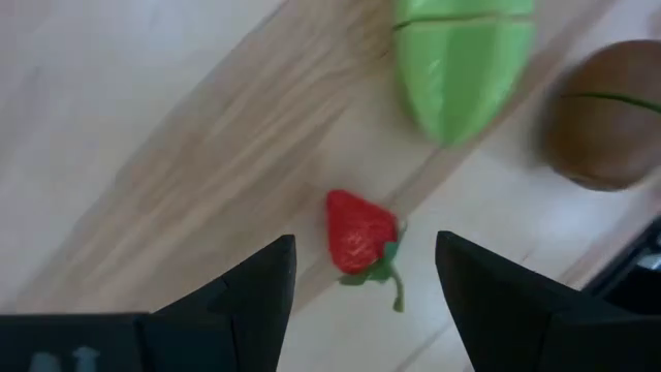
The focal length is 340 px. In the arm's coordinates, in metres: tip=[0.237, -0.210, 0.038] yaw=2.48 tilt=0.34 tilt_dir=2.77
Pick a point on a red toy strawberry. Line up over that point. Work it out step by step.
Red toy strawberry: at (364, 234)
Going straight down, the gripper lands at: (344, 227)
Gap right in the image ~ 0.007 m
Gap up in the image ~ -0.002 m
Image right, in the arm's axes = (cos(yaw), sin(yaw)) = (cos(2.48), sin(2.48)) = (-0.789, 0.614)
Image up, in the arm's axes = (-sin(yaw), cos(yaw)) = (-0.614, -0.789)
Move = gap right * image right + gap up * image up = 0.007 * (-0.789, 0.614) + (-0.002) * (-0.614, -0.789) = (-0.004, 0.006) m
New position = tip + move = (0.237, -0.210) + (-0.004, 0.006) = (0.233, -0.204) m
Length of the move = sqrt((-0.004)**2 + 0.006**2) = 0.007 m
Already lined up (within 0.02 m)? 0.007 < 0.02, so yes
